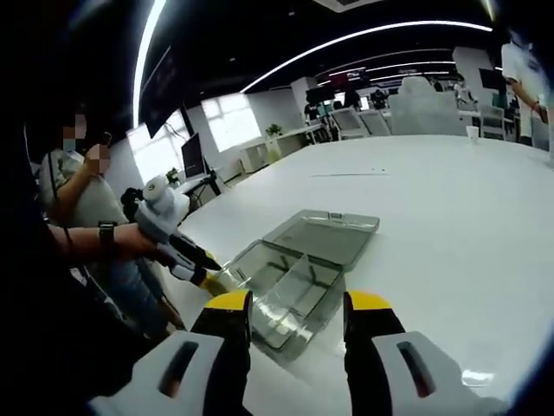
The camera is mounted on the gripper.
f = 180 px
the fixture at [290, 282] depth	22 centimeters
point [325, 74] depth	452 centimeters
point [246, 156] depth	474 centimeters
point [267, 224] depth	44 centimeters
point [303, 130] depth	386 centimeters
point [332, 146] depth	108 centimeters
